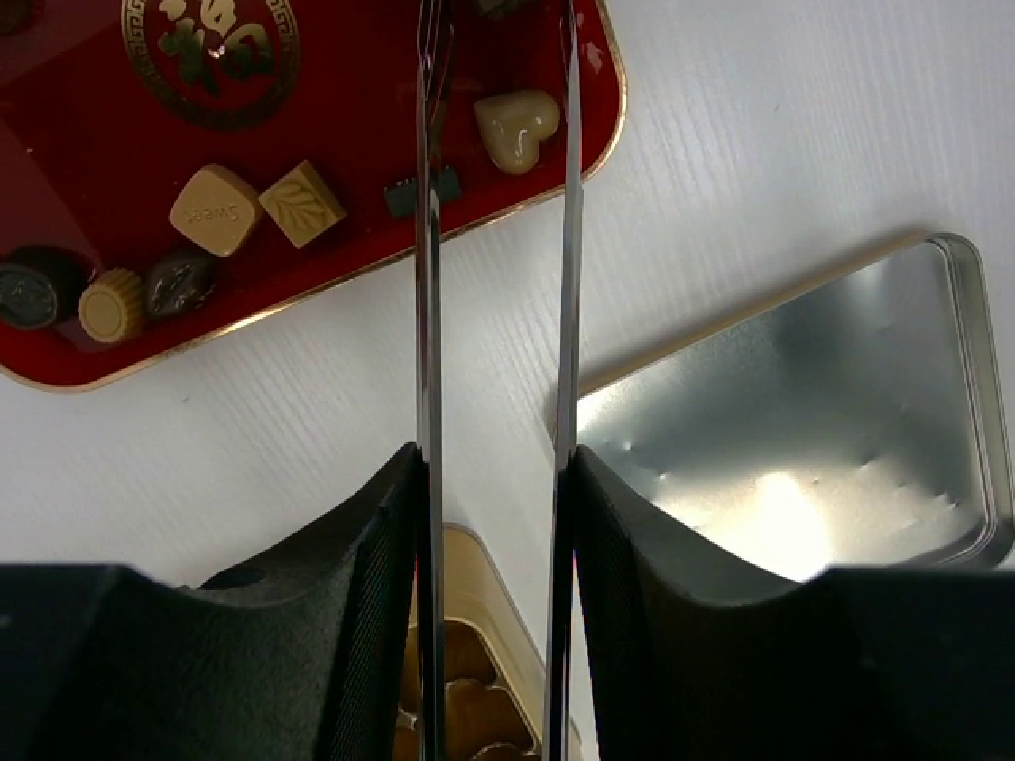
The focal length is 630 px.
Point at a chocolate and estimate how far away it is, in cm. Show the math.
Location: (181, 281)
Opposite edges: (181, 249), (181, 313)
Size in the image = 313 - 249 = 64 px
Actual size ≈ 2.2 cm
Depth = focal length * actual size / size in the image = 630 * 2.2 / 64 = 21.7 cm
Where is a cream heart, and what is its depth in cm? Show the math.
Location: (516, 119)
Opposite edges: (482, 142), (559, 122)
Size in the image = sqrt((559 - 482)^2 + (142 - 122)^2) = 80 px
Actual size ≈ 2.7 cm
Depth = focal length * actual size / size in the image = 630 * 2.7 / 80 = 21.3 cm
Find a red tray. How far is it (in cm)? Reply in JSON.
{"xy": [100, 157], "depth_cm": 21.1}
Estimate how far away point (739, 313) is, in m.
0.255
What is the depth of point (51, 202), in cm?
21.5
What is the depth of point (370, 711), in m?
0.080
